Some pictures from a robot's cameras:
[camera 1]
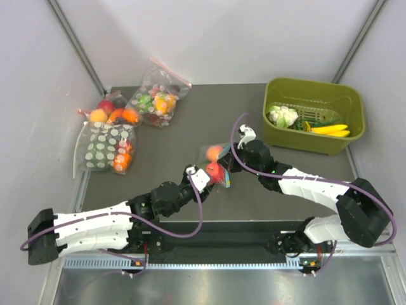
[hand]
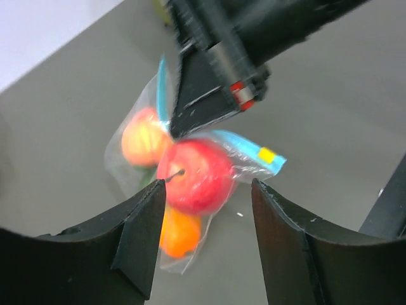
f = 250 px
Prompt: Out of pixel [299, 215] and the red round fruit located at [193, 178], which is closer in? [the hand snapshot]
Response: Pixel [299, 215] is nearer.

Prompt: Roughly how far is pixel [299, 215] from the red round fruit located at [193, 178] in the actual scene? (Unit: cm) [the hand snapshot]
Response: Around 13.6 centimetres, point to point.

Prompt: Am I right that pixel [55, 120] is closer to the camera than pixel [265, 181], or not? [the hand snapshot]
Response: No

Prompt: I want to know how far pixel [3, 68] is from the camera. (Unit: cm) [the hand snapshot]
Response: I'd estimate 53.1 centimetres.

